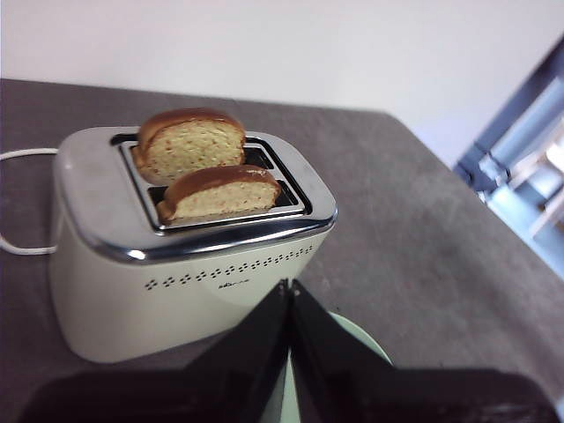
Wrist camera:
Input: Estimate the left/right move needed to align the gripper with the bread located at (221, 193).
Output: Just about 5.4 cm to the left.
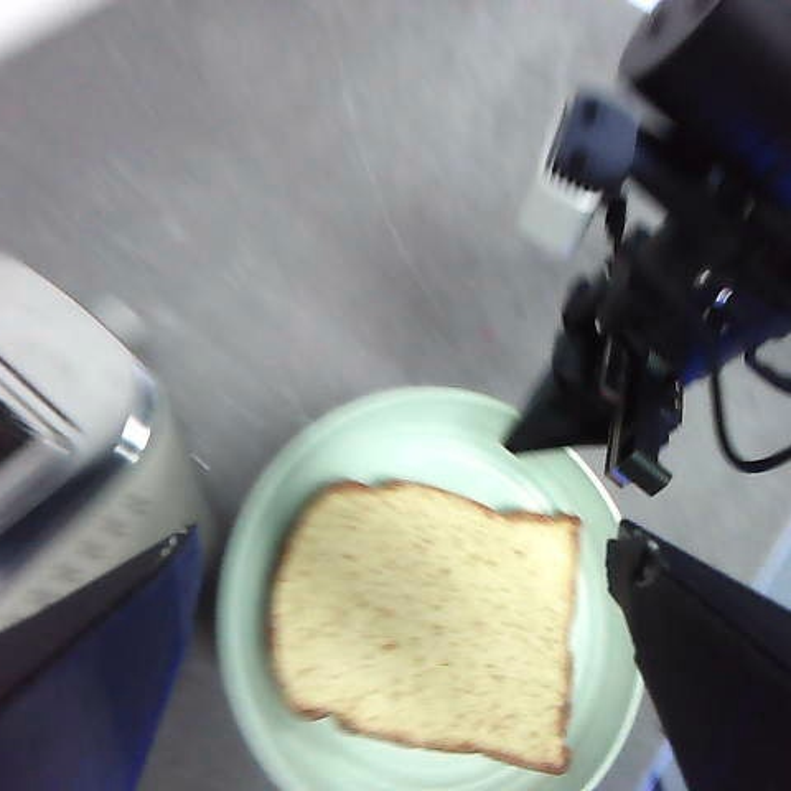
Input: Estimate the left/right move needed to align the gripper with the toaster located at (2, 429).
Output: Just about 17.0 cm to the left.
